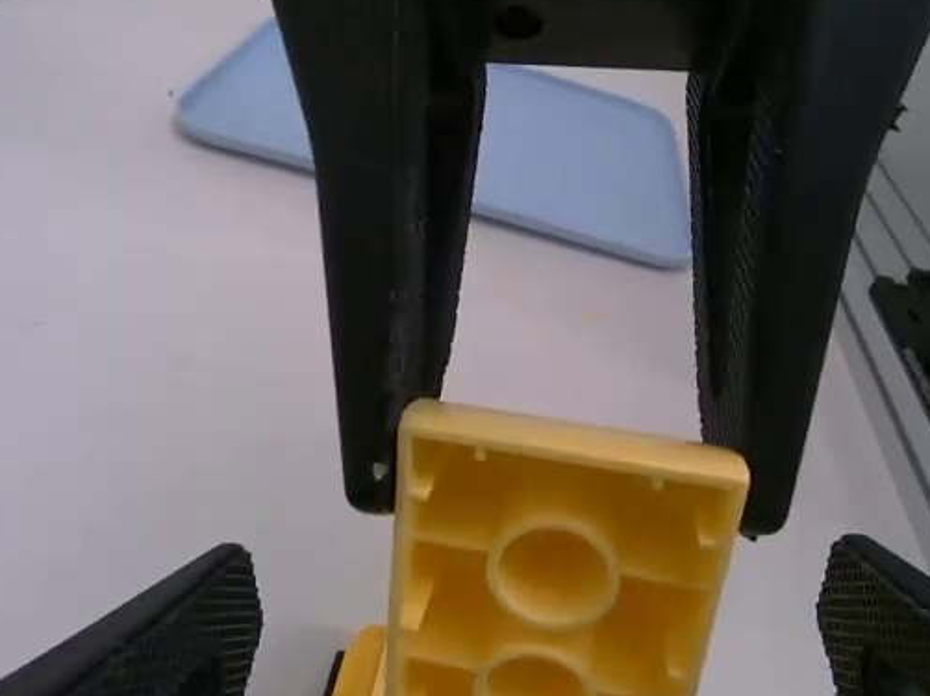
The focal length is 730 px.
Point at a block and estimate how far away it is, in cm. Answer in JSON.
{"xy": [554, 580], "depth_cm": 7.2}
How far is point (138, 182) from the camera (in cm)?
43.6
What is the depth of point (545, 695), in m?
0.076
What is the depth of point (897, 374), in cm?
46.8
